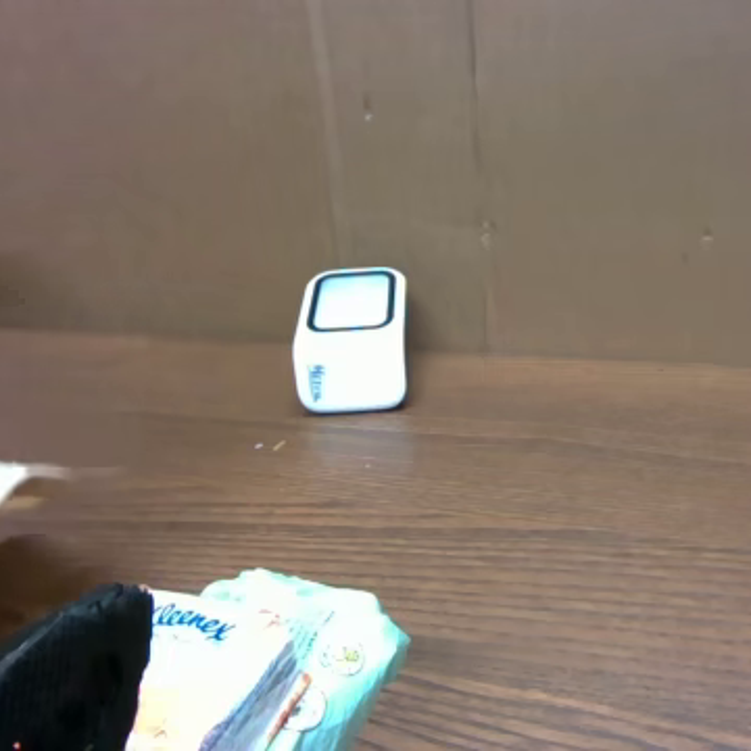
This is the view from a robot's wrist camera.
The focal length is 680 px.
[request] Report the distance the tissue pack seen at x=263, y=658 lies ahead of the fingertips along the gripper's heading. Roughly is fine. Spell it out.
[reply] five centimetres
[request] Would you say the tissue pack seen at x=263, y=658 is left or right of the gripper?
[reply] left
[request] Looking at the wrist camera feed, what's the up/down separation between the tissue pack seen at x=263, y=658 and the gripper's pointing line? Roughly is fine. Spell it out.
[reply] six centimetres down
